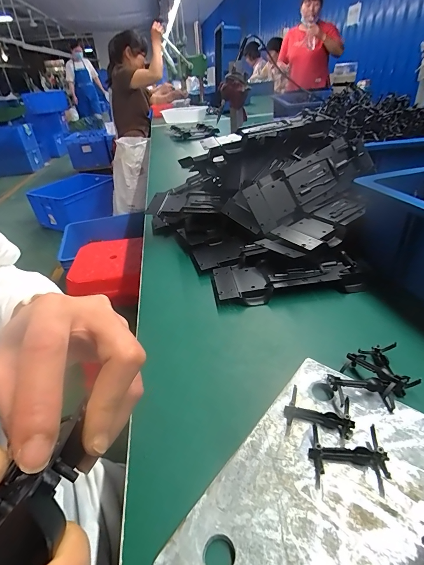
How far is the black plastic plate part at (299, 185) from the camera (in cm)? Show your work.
Endpoints: (252, 214), (368, 154)
Real size ≈ 19.4 cm
Apparent size = √((368 - 252)² + (214 - 154)²) = 131 px
Focal length ≈ 310 px
Depth = focal length · real size / apparent size = 310 · 19.4 / 131 = 45.9 cm
